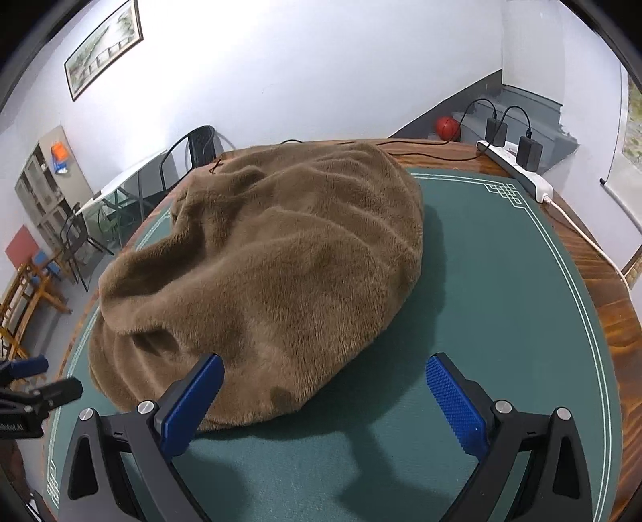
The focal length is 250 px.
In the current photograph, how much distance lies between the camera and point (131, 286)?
0.177 meters

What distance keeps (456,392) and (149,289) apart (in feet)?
0.769

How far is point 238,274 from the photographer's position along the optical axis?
0.151 metres

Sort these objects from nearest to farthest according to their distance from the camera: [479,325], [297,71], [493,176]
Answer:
1. [479,325]
2. [493,176]
3. [297,71]

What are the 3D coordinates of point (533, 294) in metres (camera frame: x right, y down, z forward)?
(0.237, 0.014, 0.208)

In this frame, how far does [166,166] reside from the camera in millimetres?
1766

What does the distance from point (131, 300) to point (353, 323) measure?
19.0cm

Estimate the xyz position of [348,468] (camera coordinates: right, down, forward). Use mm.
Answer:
(17, 135, 142)

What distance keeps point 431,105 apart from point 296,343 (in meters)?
2.088

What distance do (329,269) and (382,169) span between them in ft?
0.488

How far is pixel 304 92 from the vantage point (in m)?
1.431

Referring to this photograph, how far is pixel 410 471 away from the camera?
0.436ft

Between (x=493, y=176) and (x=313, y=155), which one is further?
(x=493, y=176)

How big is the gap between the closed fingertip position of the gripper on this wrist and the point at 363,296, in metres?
0.043

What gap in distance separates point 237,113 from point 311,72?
65.7 cm

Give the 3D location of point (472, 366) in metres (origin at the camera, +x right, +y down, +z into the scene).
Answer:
(0.127, 0.072, 0.177)

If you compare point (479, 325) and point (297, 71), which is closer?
point (479, 325)

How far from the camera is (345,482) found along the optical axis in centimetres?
13.6

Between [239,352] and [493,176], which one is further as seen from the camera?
[493,176]

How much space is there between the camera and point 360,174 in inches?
8.76

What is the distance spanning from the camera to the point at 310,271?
153mm

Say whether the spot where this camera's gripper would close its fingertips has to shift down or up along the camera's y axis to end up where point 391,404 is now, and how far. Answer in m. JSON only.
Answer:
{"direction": "down", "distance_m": 0.058}

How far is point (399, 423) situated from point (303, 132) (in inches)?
78.23

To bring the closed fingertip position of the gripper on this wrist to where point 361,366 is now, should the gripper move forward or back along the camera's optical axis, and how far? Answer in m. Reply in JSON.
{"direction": "forward", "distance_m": 0.067}

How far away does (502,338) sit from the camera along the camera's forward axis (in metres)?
0.186

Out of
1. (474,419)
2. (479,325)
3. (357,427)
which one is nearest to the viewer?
(474,419)

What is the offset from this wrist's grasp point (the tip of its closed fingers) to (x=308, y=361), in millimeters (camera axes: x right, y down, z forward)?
(-10, 9, 8)
